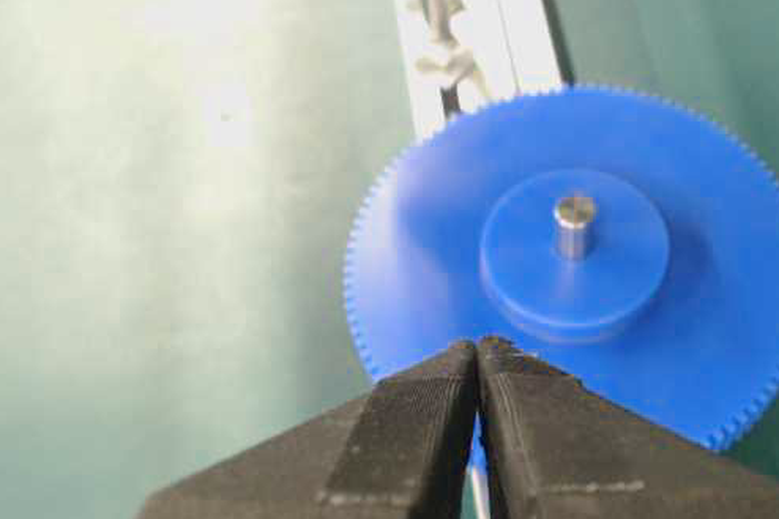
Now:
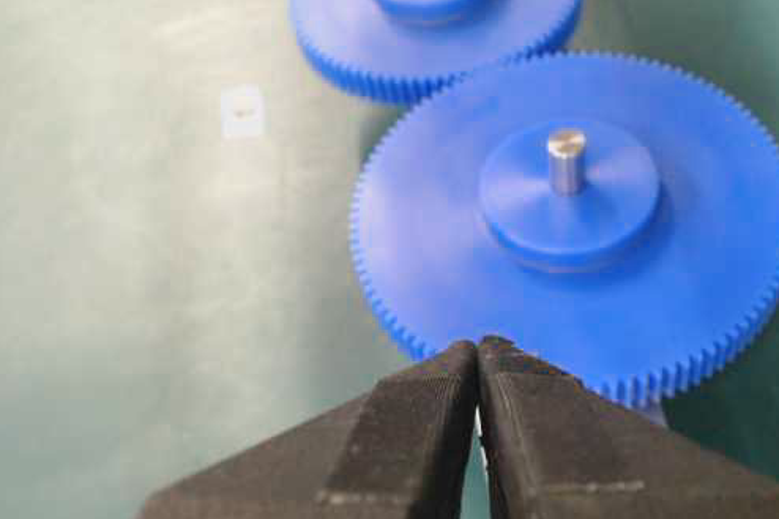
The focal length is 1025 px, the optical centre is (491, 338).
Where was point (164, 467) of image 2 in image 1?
hidden
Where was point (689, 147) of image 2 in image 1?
[702, 202]
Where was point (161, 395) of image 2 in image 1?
[145, 434]
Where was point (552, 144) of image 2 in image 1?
[560, 211]
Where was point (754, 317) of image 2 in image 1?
[763, 400]
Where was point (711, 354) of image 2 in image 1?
[719, 439]
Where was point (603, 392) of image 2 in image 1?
hidden
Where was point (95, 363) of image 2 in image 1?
[76, 396]
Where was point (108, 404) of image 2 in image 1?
[90, 443]
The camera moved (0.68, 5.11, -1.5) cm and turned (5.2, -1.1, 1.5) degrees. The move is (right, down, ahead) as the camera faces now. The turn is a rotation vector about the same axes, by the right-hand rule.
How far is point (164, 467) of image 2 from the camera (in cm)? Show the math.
Match in image 1: hidden, so can't triangulate
Estimated depth ~ 36.8 cm
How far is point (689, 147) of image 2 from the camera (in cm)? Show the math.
Match in image 1: (702, 202)
Lens distortion: small
Without the rotation = (702, 202) rotated by (-5.2, 1.1, -1.5) degrees = (718, 290)
Disparity in y = 290 - 147 = 143 px
Pixels from centre = 290 - 338 = -48 px
Depth = (focal length * move down - pixels from centre * move ahead) / disparity = (1025 * 5.11 - (-48) * (-1.5)) / 143 = (5237.75 - 72) / 143 = 5165.75 / 143 = 36.1 cm
